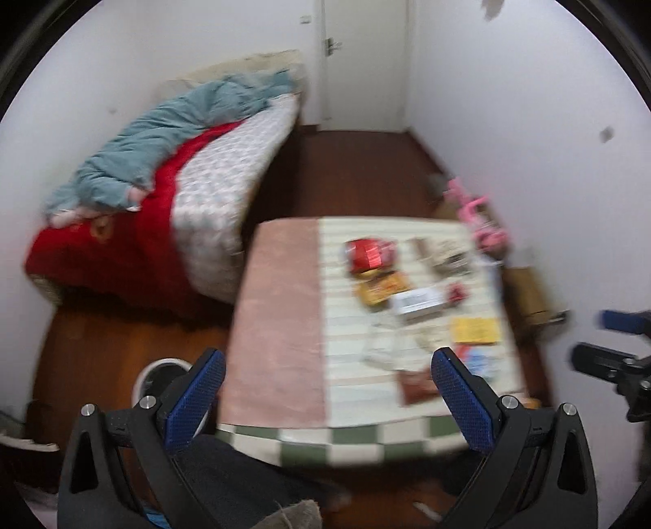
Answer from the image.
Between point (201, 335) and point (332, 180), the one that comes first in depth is point (201, 335).
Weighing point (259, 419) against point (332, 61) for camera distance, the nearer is point (259, 419).
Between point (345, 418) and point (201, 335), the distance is 76.3 cm.
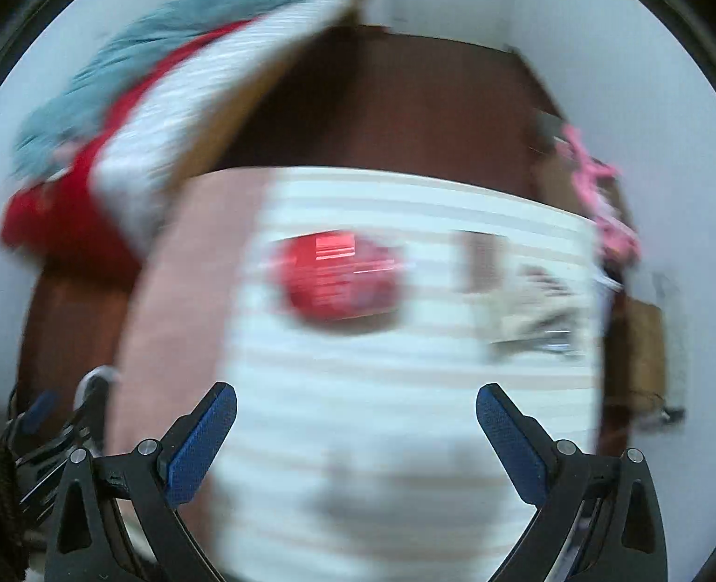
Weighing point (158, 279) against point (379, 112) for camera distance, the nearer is point (158, 279).
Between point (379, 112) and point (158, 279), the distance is 109.6 cm.
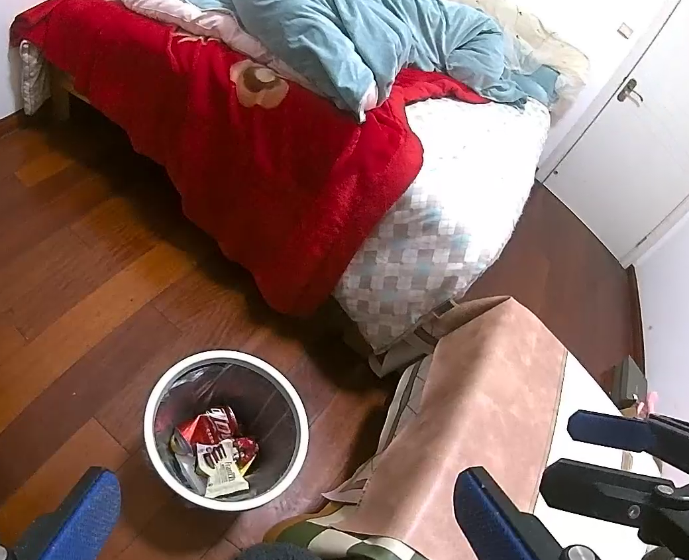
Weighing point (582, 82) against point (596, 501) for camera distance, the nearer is point (596, 501).
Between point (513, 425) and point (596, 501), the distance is 47.9 cm.
